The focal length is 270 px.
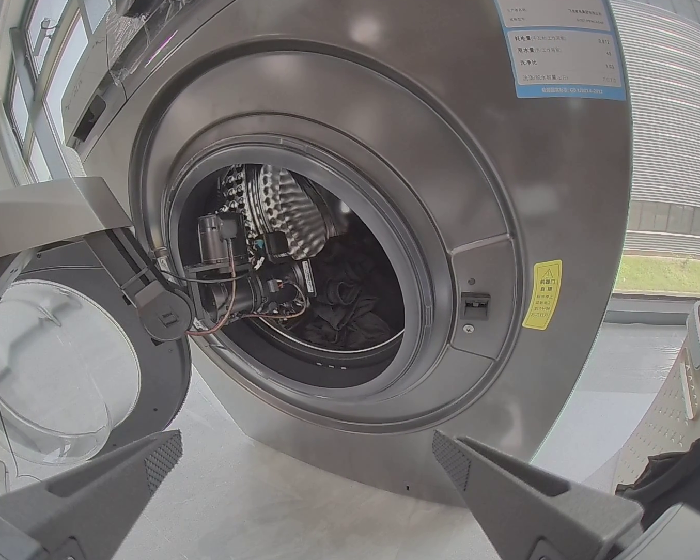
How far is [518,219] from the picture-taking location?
0.153 m

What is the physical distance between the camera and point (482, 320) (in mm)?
202

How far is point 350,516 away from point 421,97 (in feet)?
2.070

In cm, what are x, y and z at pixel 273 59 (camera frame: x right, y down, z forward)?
(-4.4, -14.9, 14.5)

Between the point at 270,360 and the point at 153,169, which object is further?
the point at 270,360

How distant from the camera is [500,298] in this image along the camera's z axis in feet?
0.610

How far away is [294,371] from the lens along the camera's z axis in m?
0.372

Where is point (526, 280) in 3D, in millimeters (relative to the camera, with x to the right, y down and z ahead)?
(120, -1, 169)

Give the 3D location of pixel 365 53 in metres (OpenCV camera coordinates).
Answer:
(0.014, -0.130, 0.131)

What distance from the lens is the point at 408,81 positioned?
0.134 m

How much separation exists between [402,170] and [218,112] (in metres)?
0.153

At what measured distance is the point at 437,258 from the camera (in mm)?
194

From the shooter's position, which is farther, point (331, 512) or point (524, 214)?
point (331, 512)

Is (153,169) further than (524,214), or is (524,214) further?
(153,169)

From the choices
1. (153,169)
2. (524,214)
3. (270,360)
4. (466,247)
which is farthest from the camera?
(270,360)

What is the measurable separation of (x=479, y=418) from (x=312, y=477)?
0.440 meters

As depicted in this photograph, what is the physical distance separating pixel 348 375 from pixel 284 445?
1.070ft

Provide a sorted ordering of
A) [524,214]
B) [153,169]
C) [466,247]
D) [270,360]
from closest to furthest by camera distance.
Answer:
[524,214], [466,247], [153,169], [270,360]

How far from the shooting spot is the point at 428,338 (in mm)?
231

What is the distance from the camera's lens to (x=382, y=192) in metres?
0.181

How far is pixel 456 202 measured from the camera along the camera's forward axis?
166mm

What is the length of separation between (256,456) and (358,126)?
709 millimetres

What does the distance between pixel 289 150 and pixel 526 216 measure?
0.534ft
